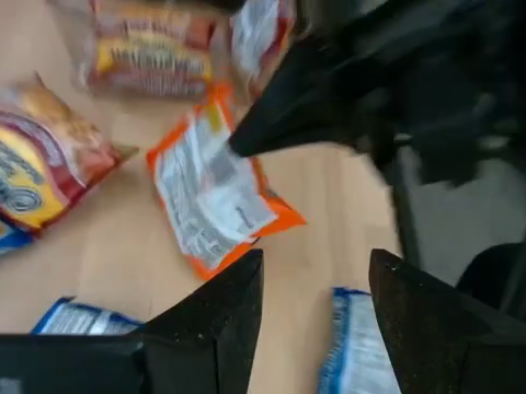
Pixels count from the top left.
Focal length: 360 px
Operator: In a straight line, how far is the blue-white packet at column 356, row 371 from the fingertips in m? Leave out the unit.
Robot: 0.236
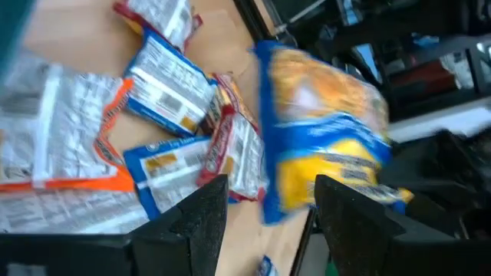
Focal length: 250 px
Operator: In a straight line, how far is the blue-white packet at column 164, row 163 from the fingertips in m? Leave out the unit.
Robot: 0.239
